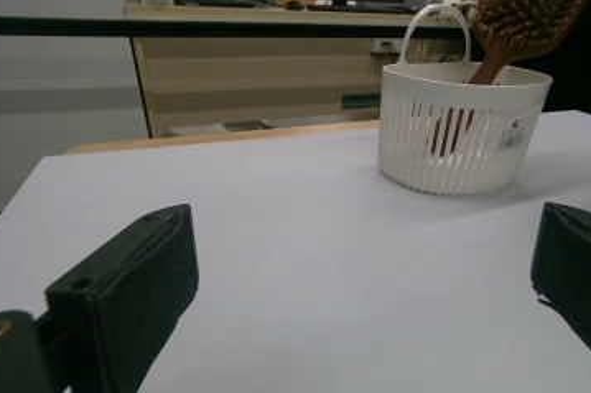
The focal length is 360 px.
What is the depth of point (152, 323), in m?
0.073
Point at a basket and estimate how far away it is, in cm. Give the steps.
Position in the image: (460, 138)
Edge pixels: (382, 78), (530, 134)
Span in pixels = √((530 − 382)² + (134 − 78)²) = 158 px
Physical span ≈ 14.0 cm
Distance = focal length × physical span ÷ span in pixels = 360 × 14.0 ÷ 158 = 31.9 cm
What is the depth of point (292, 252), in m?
0.247
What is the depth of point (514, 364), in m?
0.174
